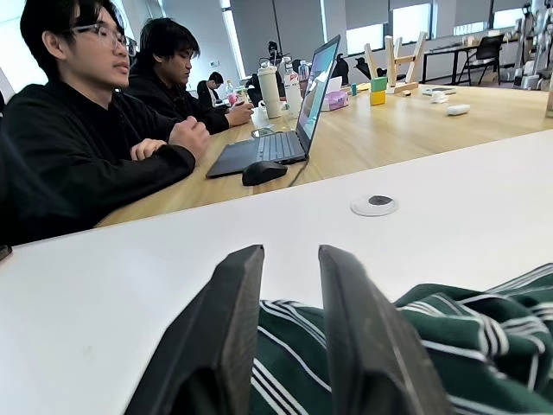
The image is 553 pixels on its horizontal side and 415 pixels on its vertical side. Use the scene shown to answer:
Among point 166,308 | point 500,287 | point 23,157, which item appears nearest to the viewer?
point 500,287

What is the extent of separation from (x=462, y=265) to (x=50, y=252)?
1.820 feet

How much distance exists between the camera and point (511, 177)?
1.013 ft

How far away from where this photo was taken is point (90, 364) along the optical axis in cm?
21.7

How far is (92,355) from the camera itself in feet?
0.736

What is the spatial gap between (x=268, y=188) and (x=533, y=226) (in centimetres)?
35.8

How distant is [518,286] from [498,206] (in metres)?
0.117

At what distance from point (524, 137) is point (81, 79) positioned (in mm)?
931

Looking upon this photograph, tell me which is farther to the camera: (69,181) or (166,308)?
(69,181)

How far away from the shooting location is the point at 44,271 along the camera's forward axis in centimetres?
37.1

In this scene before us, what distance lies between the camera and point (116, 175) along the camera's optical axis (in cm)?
51.5

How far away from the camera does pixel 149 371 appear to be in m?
0.055

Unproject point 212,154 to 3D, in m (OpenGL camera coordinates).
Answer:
(-0.209, 0.215, -0.792)

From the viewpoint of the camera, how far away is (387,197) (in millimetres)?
333

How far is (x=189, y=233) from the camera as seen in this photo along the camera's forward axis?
36.8 centimetres

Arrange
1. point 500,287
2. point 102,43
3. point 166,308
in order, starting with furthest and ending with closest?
point 102,43 → point 166,308 → point 500,287

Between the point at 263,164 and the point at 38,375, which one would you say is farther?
the point at 263,164

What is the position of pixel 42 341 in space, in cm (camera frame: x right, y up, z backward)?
(-23.3, -11.3, -25.2)

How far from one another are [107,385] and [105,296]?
12.1cm

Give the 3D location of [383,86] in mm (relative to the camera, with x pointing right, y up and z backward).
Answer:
(341, 468, -881)

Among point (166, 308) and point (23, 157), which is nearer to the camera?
point (166, 308)

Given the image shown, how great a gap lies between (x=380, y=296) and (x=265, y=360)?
137mm

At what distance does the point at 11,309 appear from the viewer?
1.015 feet
